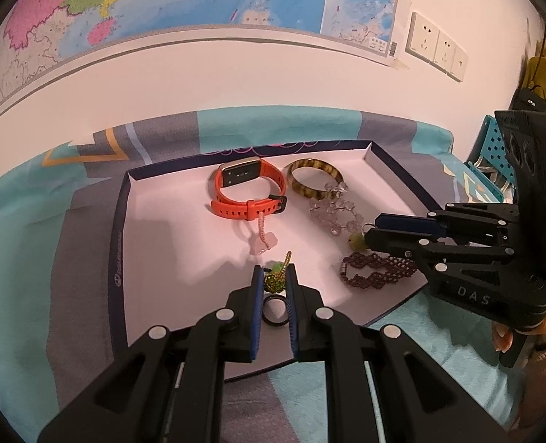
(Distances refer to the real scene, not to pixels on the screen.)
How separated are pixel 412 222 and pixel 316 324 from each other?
118mm

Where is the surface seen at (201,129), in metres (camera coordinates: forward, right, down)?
(0.245, -0.089, -0.113)

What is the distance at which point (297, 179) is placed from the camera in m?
0.23

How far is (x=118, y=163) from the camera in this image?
230 mm

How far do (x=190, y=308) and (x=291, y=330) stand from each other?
0.270 feet

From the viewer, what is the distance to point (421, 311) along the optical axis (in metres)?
0.14

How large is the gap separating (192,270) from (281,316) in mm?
71

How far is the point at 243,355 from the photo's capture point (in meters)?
0.07

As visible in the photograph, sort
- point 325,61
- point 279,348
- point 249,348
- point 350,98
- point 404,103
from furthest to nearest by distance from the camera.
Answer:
1. point 404,103
2. point 350,98
3. point 325,61
4. point 279,348
5. point 249,348

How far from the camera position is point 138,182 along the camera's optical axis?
0.18 m

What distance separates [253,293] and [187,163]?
0.505 ft

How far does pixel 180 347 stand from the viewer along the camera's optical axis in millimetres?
66

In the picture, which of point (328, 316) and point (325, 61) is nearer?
point (328, 316)

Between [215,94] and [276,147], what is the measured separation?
0.369ft

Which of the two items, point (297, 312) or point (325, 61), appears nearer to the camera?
point (297, 312)

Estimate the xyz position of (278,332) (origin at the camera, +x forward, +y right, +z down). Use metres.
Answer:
(0.129, 0.004, 0.071)

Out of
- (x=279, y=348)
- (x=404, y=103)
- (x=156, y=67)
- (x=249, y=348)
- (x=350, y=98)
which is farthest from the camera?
(x=404, y=103)

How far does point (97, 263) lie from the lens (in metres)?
0.14

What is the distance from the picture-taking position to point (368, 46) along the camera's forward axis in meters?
0.23

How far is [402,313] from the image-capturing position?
0.14 meters

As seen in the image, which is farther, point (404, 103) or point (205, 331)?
point (404, 103)

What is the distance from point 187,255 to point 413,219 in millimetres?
175

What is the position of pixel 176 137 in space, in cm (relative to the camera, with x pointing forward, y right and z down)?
(23.9, -11.9, -10.3)
